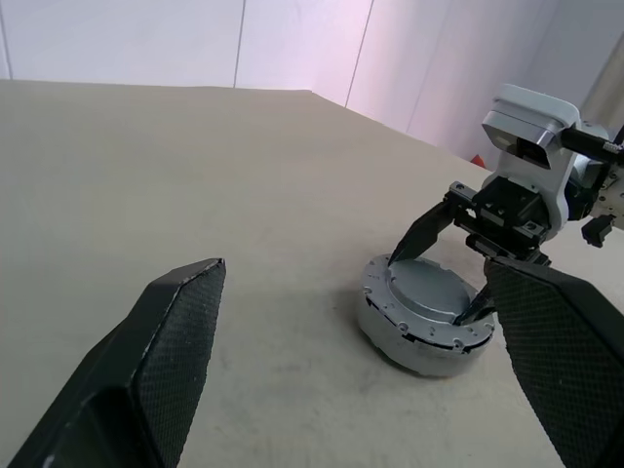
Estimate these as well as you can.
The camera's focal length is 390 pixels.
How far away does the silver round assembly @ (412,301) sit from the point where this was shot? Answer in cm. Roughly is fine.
25
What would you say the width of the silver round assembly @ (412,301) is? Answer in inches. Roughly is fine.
3
